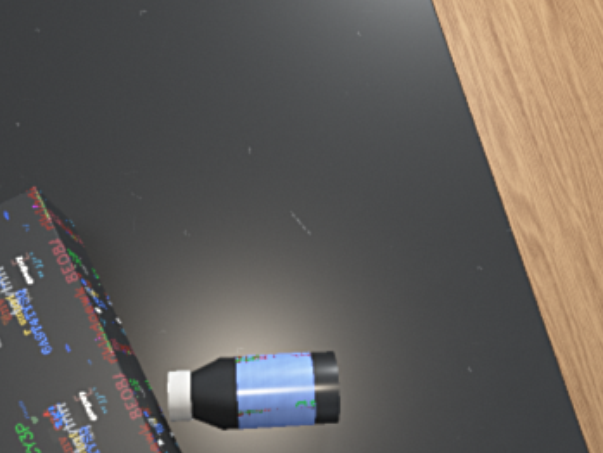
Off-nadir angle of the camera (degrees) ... 11
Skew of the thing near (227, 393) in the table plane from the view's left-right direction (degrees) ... 3
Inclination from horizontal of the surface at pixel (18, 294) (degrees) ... 0
